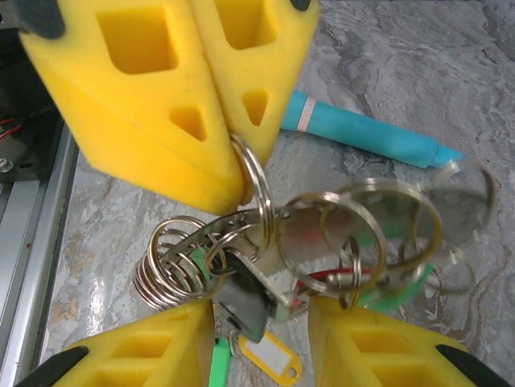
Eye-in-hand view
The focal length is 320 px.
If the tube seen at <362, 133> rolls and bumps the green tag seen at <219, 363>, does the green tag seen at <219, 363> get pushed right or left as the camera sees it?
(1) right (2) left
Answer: (2)
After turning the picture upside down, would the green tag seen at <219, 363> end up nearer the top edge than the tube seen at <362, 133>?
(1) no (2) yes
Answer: (2)
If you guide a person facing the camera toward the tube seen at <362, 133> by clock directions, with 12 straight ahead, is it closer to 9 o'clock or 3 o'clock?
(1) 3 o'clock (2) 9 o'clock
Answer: (2)
